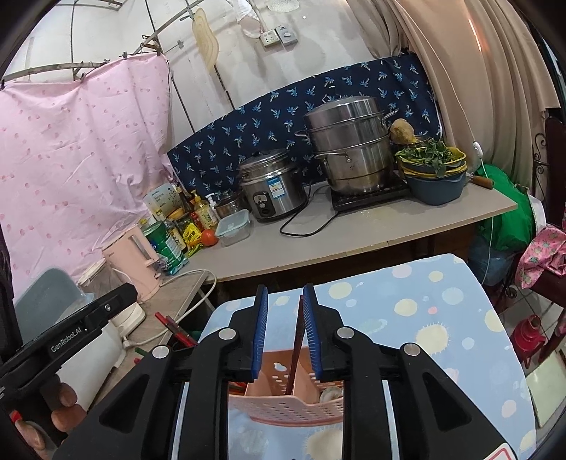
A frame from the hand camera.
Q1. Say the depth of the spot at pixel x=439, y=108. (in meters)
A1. Approximately 0.665m.

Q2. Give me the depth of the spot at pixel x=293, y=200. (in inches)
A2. It's about 34.4in away.

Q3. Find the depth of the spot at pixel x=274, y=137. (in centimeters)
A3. Estimated at 98.9cm.

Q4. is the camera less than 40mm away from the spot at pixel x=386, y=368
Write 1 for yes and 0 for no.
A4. 0

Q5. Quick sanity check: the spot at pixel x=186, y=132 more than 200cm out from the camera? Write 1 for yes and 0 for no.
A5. 0

